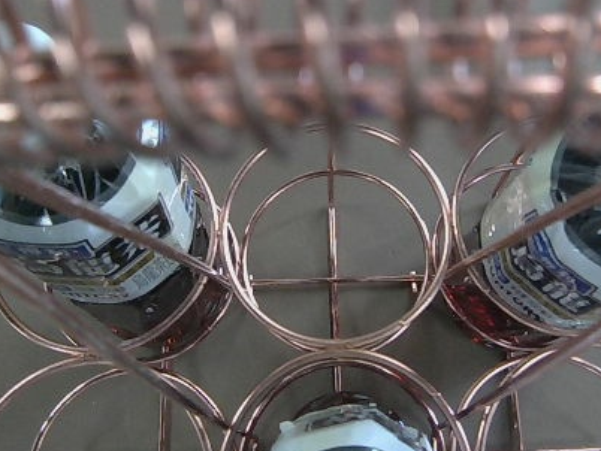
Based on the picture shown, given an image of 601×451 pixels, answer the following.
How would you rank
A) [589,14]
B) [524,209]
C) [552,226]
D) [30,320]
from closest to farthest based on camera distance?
[589,14] < [552,226] < [524,209] < [30,320]

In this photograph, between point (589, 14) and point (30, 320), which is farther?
point (30, 320)

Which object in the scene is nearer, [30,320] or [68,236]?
[68,236]

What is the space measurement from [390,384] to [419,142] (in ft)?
0.426

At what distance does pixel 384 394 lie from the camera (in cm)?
35.1

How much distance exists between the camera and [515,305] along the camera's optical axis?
0.860ft

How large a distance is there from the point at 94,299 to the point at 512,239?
0.146 metres

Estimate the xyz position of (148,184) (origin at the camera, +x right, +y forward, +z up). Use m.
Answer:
(-0.045, 0.207, 0.012)

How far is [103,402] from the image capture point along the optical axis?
35.8cm

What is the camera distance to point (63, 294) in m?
0.256

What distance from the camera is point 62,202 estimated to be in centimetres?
16.6

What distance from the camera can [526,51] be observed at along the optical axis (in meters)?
0.099

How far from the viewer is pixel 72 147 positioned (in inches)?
4.26

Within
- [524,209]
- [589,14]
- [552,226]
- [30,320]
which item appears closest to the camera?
[589,14]

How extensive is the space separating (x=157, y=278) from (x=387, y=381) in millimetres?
151

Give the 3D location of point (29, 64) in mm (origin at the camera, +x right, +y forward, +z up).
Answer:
(-42, 108, 25)

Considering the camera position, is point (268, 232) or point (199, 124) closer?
point (199, 124)

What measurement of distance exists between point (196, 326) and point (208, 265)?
0.081 m

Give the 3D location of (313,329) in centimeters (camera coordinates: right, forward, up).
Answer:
(0.7, 36.4, -5.4)

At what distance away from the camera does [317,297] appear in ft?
1.209

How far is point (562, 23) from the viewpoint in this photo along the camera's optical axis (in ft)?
0.329

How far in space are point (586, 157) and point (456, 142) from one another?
17.2 cm
